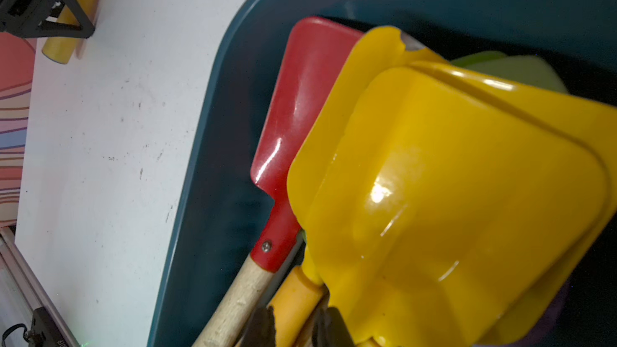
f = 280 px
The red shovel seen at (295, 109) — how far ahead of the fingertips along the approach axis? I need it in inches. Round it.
3 inches

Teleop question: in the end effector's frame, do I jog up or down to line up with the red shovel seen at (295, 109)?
up

